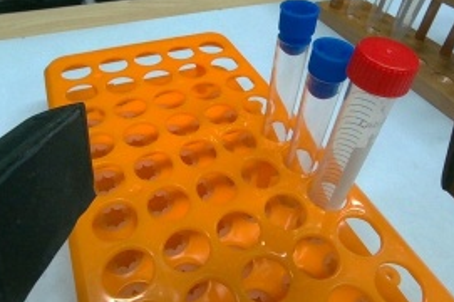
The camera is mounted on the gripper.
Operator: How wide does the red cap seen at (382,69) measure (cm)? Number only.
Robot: 1.9
